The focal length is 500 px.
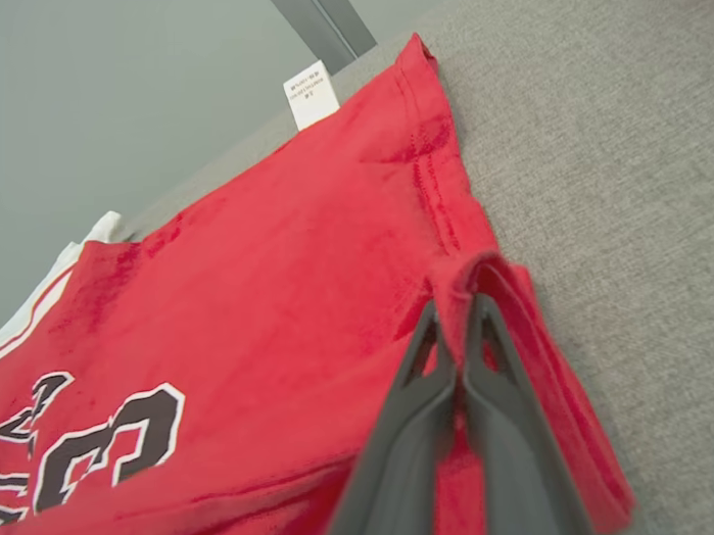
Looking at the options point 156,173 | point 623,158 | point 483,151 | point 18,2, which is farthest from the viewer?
point 156,173

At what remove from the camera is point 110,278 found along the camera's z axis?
0.29m

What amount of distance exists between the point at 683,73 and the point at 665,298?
83 mm

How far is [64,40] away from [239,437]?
0.59 m

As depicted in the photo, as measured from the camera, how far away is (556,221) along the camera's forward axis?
0.14 m

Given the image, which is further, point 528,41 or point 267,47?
point 267,47

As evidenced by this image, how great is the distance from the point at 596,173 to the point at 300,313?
0.352 ft

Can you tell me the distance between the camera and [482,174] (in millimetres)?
176

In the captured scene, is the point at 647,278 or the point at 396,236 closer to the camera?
the point at 647,278

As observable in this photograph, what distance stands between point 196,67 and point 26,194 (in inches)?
11.82

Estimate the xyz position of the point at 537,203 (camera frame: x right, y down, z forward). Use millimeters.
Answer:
(57, -20, 153)

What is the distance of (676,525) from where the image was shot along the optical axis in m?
0.09

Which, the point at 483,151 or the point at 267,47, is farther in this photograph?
the point at 267,47

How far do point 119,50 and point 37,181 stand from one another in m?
0.23

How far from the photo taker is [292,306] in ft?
0.60

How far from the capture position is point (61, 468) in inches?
8.43

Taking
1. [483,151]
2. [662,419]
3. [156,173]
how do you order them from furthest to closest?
1. [156,173]
2. [483,151]
3. [662,419]

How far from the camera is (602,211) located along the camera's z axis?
0.14 meters

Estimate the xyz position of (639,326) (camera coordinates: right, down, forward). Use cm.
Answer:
(6.9, 1.5, 11.4)

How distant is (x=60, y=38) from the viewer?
584 mm

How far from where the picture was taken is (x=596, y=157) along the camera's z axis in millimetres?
150

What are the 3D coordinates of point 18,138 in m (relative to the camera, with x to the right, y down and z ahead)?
(-0.402, -0.155, 0.664)

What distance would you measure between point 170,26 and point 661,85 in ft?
1.84
